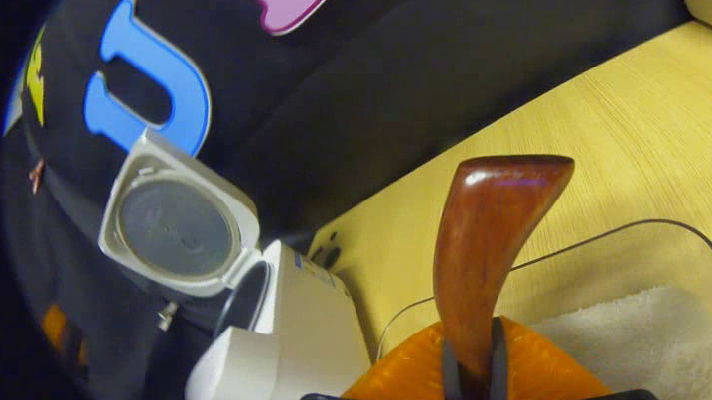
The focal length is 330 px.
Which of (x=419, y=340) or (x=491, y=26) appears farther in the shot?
(x=491, y=26)

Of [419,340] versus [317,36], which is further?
[317,36]

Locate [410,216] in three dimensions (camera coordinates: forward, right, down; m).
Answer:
(0.533, 0.092, 0.033)

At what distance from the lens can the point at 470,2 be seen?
299 millimetres

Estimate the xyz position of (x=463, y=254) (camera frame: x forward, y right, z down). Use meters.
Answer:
(0.085, 0.030, 0.018)

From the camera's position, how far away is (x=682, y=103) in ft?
0.639

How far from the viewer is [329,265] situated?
0.688 meters

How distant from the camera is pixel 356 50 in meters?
0.370

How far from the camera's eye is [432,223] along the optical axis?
472 millimetres

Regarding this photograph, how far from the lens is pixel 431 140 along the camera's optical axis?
1.679 feet

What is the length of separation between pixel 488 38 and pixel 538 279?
345mm

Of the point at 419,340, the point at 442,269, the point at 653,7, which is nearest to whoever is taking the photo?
the point at 442,269

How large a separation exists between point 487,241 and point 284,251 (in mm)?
363

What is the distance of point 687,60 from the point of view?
0.664 feet

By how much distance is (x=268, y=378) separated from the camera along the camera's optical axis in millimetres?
225

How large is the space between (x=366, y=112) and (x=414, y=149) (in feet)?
0.403

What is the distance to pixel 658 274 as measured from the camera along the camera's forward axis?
0.519 ft

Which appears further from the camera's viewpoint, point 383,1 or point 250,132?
point 250,132

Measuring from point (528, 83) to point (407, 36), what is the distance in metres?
0.207

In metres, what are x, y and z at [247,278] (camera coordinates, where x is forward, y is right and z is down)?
(0.461, -0.175, 0.133)

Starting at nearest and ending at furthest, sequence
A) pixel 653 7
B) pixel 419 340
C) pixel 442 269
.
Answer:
pixel 442 269, pixel 419 340, pixel 653 7

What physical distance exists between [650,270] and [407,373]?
22.7cm

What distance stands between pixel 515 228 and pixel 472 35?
37.6 cm
